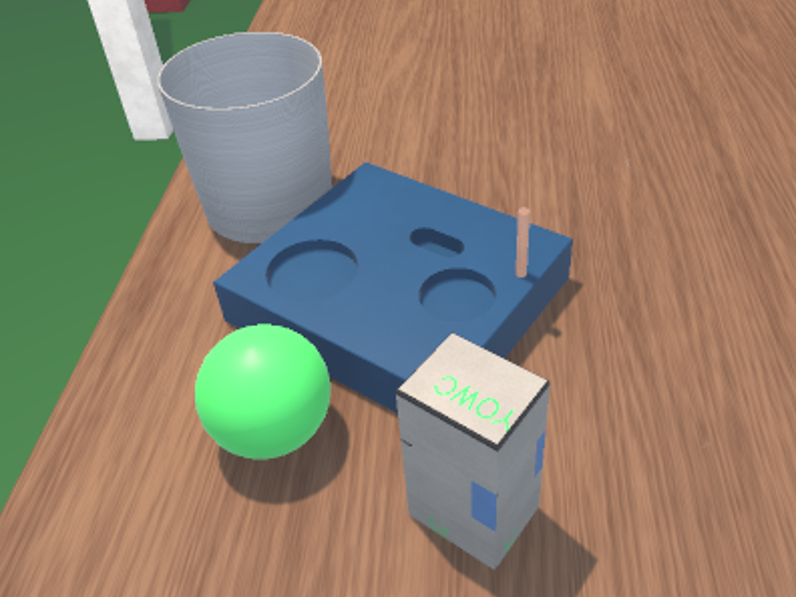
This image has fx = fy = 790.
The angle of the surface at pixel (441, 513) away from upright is 0 deg.
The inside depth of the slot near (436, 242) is 0.4 in.
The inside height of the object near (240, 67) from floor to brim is 3.4 in.
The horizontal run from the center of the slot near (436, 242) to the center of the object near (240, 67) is 4.8 in.
